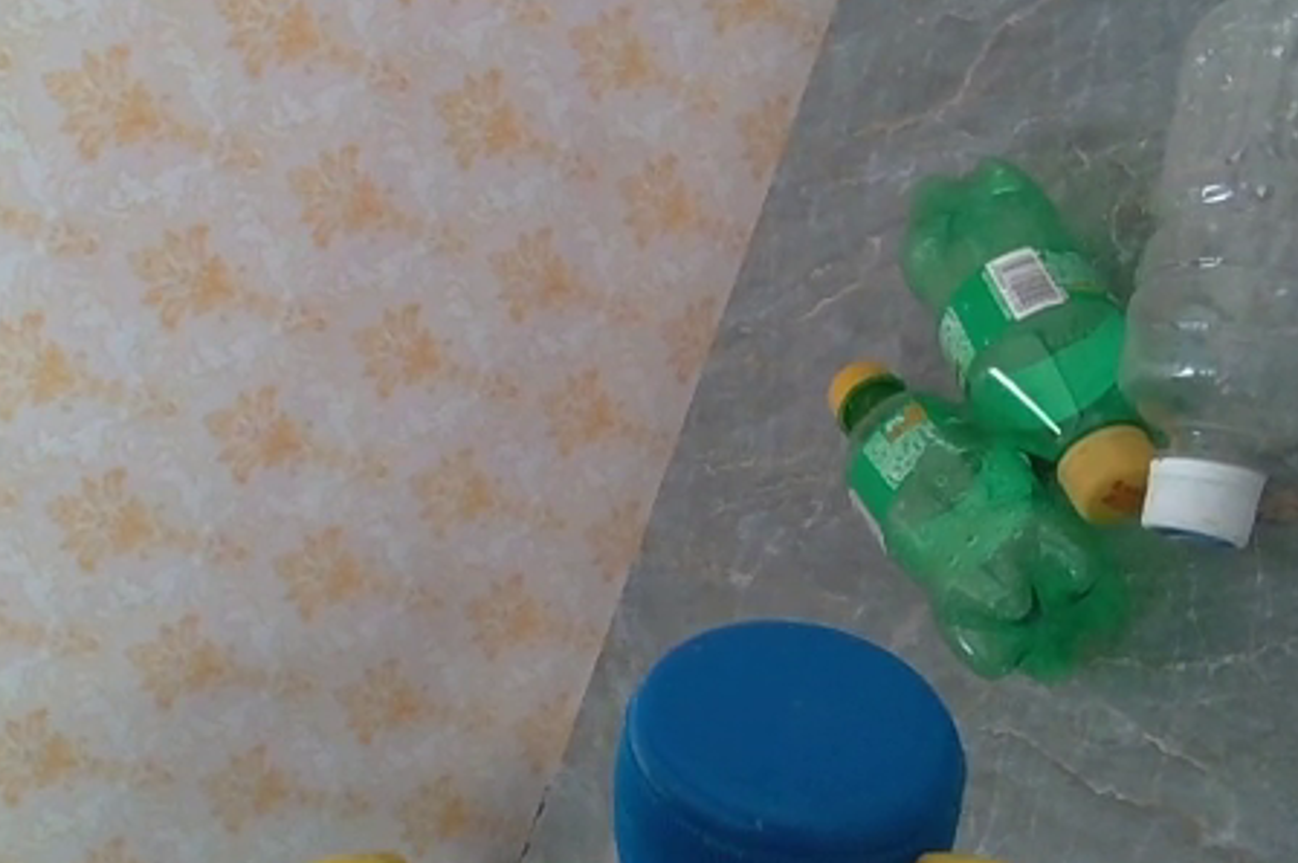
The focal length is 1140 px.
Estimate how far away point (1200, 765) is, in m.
0.35
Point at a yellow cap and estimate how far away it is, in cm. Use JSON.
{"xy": [1102, 473], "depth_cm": 35.3}
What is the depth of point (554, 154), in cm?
68.1
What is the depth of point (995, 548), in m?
0.36
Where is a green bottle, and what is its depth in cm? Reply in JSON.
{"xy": [1032, 328], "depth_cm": 37.8}
